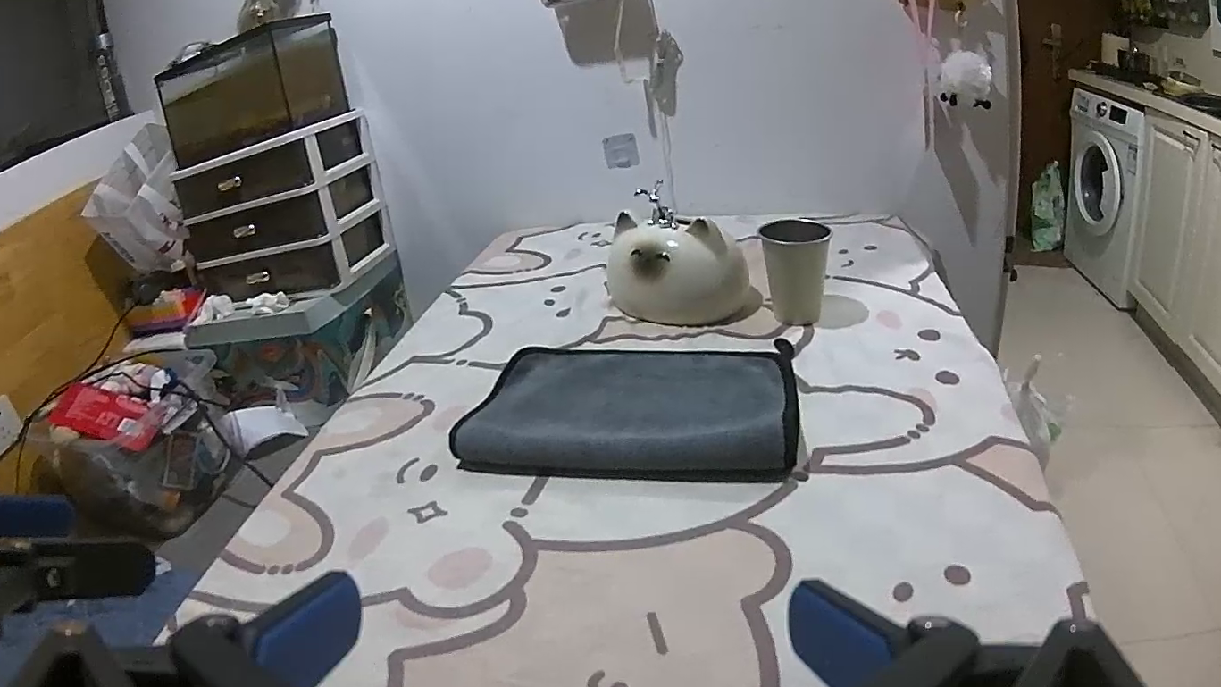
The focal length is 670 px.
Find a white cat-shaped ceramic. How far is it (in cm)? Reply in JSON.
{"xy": [688, 276], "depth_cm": 72.0}
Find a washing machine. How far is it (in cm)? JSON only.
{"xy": [1104, 175], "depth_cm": 189.7}
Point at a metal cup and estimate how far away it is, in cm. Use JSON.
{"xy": [797, 244], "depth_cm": 65.2}
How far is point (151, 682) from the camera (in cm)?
7.6
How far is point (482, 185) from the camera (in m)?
1.150
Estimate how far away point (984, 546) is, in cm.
40.9
